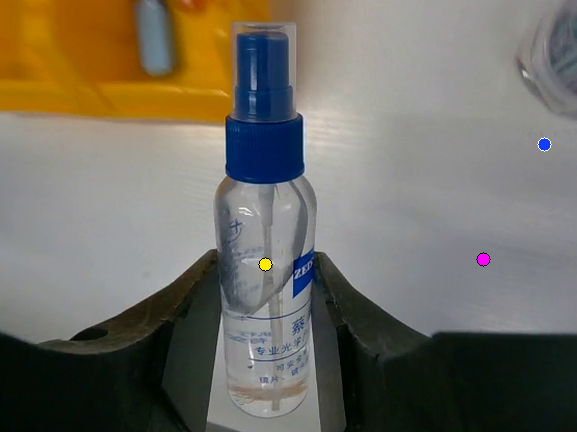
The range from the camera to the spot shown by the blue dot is 0.234 m.
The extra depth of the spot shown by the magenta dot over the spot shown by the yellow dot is 0.133 m.
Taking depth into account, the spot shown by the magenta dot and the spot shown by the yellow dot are 0.184 m apart.
